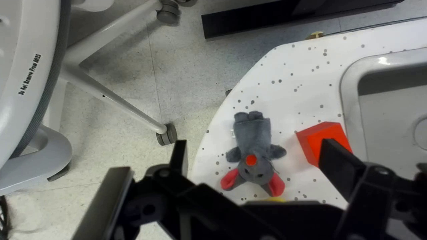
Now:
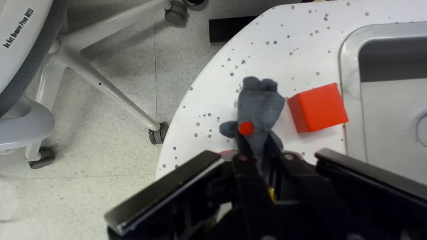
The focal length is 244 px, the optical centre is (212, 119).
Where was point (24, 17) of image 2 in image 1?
[33, 63]
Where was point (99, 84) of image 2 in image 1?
[103, 96]
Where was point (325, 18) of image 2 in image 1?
[324, 54]
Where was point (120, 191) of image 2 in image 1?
hidden
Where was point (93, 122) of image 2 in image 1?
[100, 130]
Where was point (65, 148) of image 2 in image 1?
[77, 158]
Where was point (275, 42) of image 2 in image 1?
[279, 80]
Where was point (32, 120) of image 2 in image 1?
[52, 150]
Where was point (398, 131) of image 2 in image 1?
[396, 137]
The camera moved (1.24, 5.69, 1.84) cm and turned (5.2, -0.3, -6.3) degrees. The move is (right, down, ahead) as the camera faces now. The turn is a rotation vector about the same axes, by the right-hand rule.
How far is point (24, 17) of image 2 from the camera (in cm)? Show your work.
Match in image 1: (33, 63)
Lens distortion: small
With the camera's turn undone = (33, 63) rotated by (-5.2, 0.3, 6.3) degrees = (44, 67)
Parallax in y = 67 - 17 = 50 px
Pixels from centre = 67 - 119 = -52 px
Depth = (focal length × move down - pixels from centre × move ahead) / parallax = (244 × 5.69 - (-52) × 1.84) / 50 = (1388.36 - (-95.68)) / 50 = 1484.04 / 50 = 29.7 cm
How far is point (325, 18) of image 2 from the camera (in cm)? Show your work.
Match in image 1: (324, 54)
Lens distortion: small
With the camera's turn undone = (324, 54) rotated by (-5.2, 0.3, 6.3) degrees = (329, 89)
Parallax in y = 89 - 18 = 71 px
Pixels from centre = 89 - 119 = -30 px
Depth = (focal length × move down - pixels from centre × move ahead) / parallax = (244 × 5.69 - (-30) × 1.84) / 71 = (1388.36 - (-55.2)) / 71 = 1443.56 / 71 = 20.3 cm
